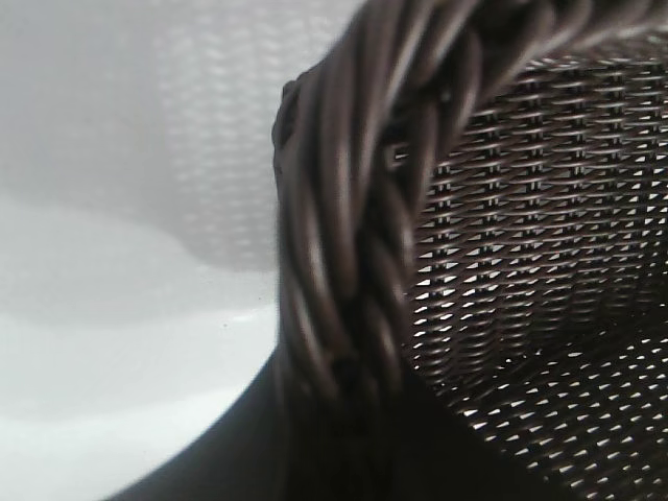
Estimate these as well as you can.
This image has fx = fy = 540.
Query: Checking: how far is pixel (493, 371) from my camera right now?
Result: Approximately 236 millimetres.
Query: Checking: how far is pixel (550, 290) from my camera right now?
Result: Approximately 231 millimetres.
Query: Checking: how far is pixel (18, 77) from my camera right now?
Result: Approximately 200 millimetres.
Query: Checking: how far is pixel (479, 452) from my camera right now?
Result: Approximately 72 millimetres.
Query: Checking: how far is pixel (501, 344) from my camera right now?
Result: Approximately 234 millimetres.
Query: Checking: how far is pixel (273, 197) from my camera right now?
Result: Approximately 250 millimetres.
